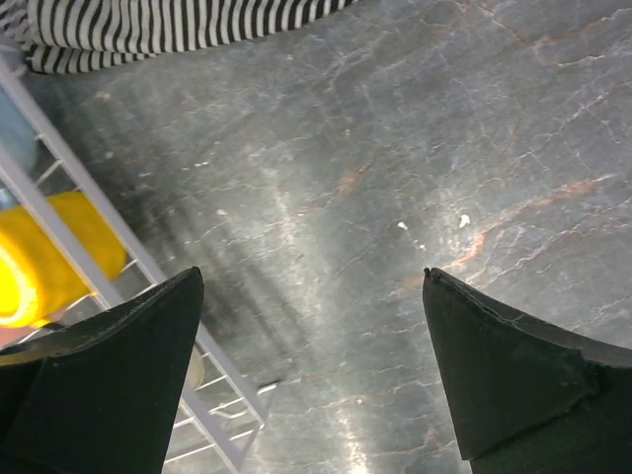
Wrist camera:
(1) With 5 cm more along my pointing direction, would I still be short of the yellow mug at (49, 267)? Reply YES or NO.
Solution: YES.
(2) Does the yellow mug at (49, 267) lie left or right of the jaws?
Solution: My answer: left.
